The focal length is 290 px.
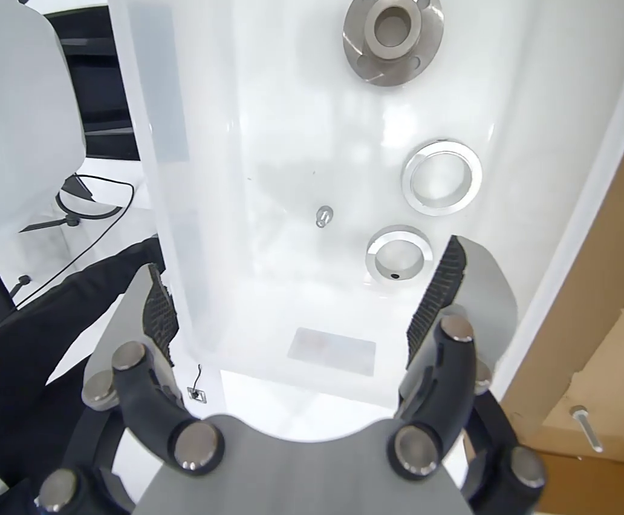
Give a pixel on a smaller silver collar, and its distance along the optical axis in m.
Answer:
[399,254], 0.230 m

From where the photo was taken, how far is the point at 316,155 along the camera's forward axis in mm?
208

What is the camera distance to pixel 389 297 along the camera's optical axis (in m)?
0.255

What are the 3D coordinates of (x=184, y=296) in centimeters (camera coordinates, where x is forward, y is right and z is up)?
(18.3, -8.1, -2.5)

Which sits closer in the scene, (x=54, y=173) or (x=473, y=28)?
(x=473, y=28)

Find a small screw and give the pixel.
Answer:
(324, 215)

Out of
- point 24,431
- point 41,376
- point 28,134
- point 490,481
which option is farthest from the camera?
point 41,376

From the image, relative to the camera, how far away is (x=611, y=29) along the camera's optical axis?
0.134 metres

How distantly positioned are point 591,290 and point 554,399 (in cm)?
7.9

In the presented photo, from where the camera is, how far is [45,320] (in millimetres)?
700

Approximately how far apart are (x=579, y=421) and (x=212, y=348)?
34.8cm

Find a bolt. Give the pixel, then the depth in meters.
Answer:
(587, 428), 0.257 meters

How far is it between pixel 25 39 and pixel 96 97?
437 millimetres

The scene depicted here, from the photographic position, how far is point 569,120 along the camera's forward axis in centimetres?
16.1

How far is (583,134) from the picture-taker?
6.40 inches

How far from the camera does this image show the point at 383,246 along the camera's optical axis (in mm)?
230

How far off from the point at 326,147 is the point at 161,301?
5.88 inches

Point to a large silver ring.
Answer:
(442,175)

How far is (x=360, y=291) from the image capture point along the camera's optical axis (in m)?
0.259

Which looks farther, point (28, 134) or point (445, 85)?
point (28, 134)

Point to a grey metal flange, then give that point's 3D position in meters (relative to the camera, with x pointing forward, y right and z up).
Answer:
[391, 30], at (0.147, 0.042, 0.122)

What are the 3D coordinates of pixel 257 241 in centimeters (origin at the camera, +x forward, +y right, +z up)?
(25.7, -5.0, 1.4)

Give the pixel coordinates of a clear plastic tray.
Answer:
(190, 122)
